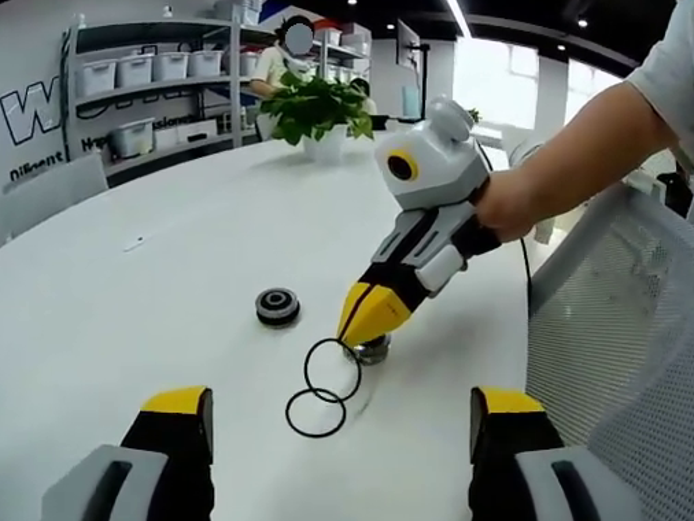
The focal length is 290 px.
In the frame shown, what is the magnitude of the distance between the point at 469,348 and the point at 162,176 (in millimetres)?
1026

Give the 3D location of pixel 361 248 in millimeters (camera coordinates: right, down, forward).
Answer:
(20, -16, 405)

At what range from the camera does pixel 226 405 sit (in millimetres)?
192

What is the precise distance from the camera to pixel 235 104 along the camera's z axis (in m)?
2.17

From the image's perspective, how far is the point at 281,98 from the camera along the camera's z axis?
0.79m

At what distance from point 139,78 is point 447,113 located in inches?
88.11

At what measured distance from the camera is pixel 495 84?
4.19 meters

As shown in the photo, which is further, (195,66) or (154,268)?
(195,66)

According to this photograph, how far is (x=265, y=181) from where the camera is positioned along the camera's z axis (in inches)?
27.50

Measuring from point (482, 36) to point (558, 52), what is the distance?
1548 mm

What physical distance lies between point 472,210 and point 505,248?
28.0 centimetres

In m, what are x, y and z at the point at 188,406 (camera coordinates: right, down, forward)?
(-0.057, 0.053, 0.084)

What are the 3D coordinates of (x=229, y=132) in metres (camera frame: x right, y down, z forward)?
(-1.157, -1.254, 2.496)

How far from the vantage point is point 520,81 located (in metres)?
3.94

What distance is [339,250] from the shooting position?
0.40m

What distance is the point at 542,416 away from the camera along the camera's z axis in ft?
0.24

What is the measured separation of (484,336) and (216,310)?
278 millimetres

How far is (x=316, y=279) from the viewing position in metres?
0.34

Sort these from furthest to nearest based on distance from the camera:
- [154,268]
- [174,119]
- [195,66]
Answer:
[174,119] > [195,66] > [154,268]

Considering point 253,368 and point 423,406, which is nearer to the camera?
point 423,406

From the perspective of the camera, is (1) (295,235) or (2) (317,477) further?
(1) (295,235)

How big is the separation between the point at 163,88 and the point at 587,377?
2570 mm

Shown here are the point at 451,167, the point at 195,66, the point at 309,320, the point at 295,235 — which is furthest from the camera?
the point at 195,66
